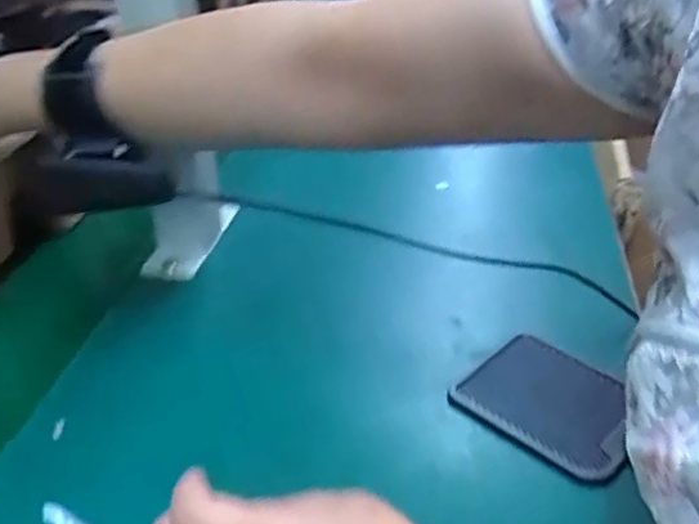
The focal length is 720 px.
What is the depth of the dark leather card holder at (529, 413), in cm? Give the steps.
Edge pixels: (476, 368), (625, 460)
Actual size ≈ 9.9 cm
Apparent size = √((625 − 476)² + (460 − 368)²) = 175 px
Distance = focal length × actual size / apparent size = 720 × 9.9 / 175 = 40.7 cm
